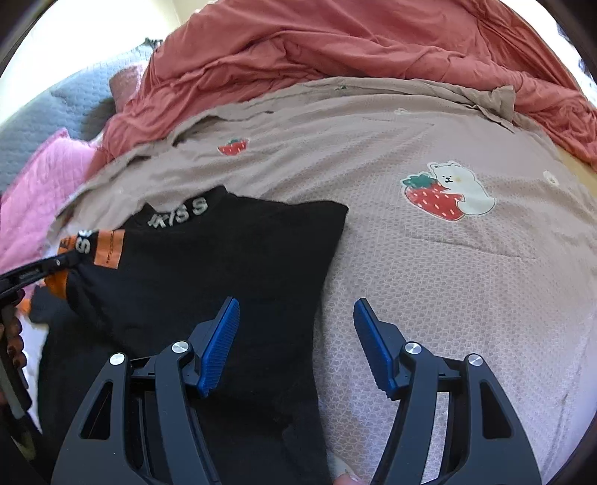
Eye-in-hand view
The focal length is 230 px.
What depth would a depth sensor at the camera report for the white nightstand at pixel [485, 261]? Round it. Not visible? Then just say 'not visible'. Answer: not visible
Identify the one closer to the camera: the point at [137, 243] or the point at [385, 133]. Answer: The point at [137, 243].
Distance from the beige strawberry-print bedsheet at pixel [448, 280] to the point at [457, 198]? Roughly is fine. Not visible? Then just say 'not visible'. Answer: ~88 mm.
